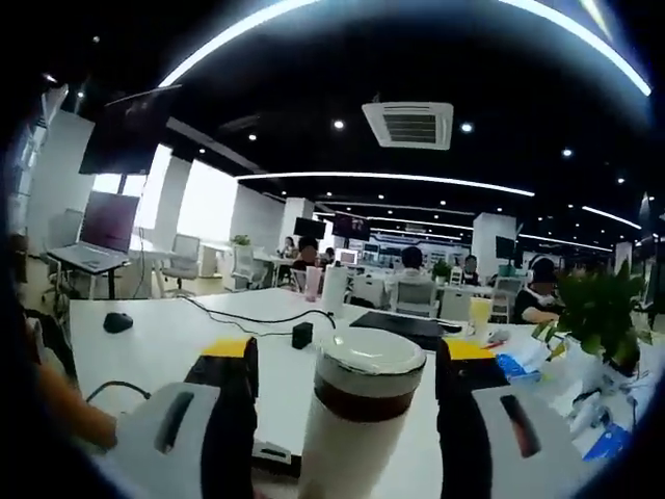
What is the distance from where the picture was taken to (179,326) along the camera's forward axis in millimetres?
440

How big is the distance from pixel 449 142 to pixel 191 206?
5.074 meters

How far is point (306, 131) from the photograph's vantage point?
3.189 metres

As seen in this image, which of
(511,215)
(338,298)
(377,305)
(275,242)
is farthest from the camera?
(275,242)

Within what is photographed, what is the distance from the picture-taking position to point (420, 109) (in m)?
1.898

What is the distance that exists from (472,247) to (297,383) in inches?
224.66

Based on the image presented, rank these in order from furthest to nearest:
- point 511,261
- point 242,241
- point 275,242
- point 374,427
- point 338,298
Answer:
point 275,242 → point 242,241 → point 511,261 → point 338,298 → point 374,427

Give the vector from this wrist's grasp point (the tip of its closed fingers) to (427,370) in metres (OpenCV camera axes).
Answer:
(0.201, 0.271, 0.331)

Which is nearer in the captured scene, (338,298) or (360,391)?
(360,391)

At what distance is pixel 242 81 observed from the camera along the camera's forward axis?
2.003 metres

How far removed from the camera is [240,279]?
3273mm

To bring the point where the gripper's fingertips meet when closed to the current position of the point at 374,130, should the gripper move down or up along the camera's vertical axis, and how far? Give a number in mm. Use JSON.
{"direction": "up", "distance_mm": 1446}

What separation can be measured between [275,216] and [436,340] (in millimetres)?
6445

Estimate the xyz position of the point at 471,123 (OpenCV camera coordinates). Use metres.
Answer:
(1.599, -1.496, 2.120)

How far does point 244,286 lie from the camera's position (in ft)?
10.854

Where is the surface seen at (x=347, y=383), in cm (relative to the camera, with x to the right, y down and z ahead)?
(0.2, 6.2, 8.2)

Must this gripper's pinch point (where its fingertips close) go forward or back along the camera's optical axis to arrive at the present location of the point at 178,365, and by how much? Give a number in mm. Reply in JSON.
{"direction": "forward", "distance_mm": 157}

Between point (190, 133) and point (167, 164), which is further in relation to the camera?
point (167, 164)

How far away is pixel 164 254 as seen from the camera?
170.5 centimetres

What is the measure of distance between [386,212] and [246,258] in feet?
11.813

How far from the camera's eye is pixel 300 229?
4.038 meters

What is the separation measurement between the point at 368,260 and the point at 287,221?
2.539 metres

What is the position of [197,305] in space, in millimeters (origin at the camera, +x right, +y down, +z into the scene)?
(-526, 227, 639)

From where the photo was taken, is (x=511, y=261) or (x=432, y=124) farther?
(x=511, y=261)

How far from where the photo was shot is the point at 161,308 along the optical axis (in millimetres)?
504

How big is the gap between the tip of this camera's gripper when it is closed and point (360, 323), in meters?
0.654

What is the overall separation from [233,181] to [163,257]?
410.5cm
